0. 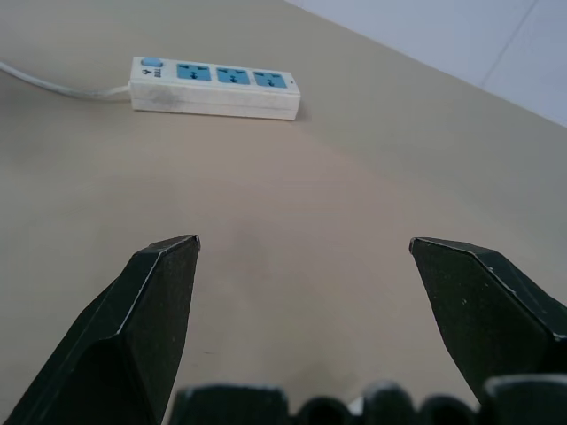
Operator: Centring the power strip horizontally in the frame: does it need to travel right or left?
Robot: Right.
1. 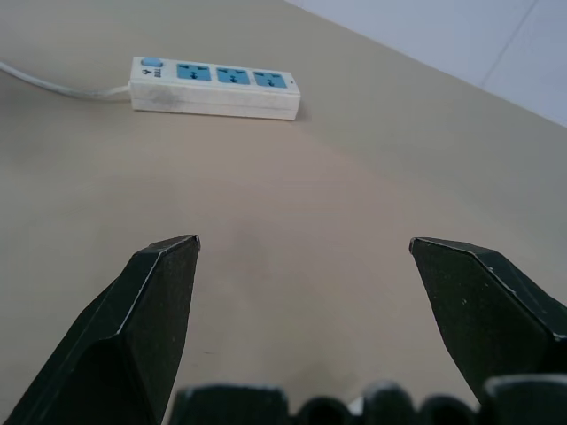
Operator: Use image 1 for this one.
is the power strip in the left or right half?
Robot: Left.
